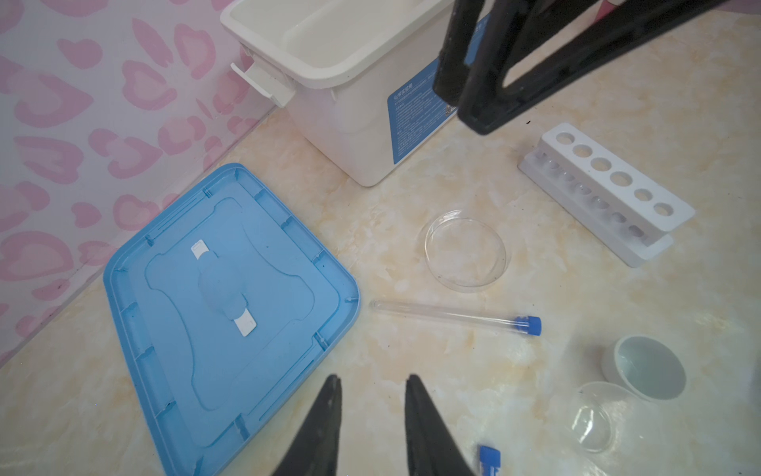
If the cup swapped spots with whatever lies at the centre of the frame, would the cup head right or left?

left

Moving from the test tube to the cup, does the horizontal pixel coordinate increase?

yes

